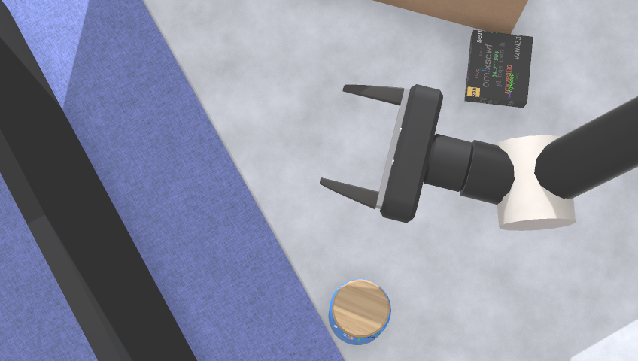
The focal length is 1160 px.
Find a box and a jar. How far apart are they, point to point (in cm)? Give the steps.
Box: pixel (499, 68), depth ≈ 134.1 cm
Jar: pixel (359, 311), depth ≈ 120.0 cm
Offset in the image plane ≈ 31.4 cm
Depth offset = 134.1 - 120.0 = 14.1 cm
Total distance = √(offset in the image plane² + depth offset²) = √(31.4² + 14.1²) = 34.4 cm
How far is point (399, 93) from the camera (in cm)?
119.3
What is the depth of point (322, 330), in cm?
202.5
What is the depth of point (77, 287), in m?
1.135
